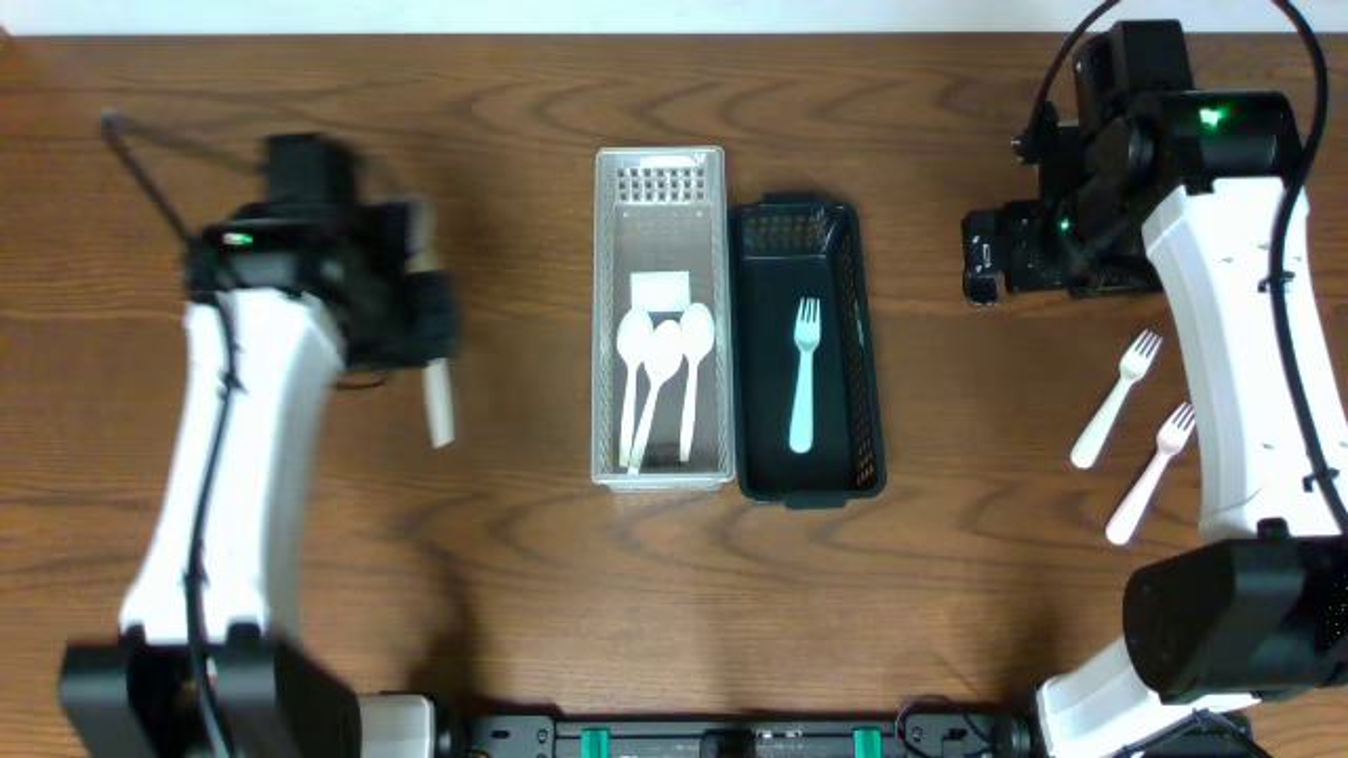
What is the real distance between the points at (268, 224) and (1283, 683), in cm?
57.4
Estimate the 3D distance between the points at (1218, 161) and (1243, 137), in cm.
2.0
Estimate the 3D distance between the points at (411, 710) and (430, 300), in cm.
28.7
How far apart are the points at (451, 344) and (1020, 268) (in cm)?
40.3
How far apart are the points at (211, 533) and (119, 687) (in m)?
0.07
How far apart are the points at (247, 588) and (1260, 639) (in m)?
0.45
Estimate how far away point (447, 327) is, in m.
0.69
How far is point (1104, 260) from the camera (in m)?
0.62
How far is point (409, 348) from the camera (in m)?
0.69
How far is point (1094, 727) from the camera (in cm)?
61.2
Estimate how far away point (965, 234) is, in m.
0.69
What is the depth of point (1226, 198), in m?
0.47
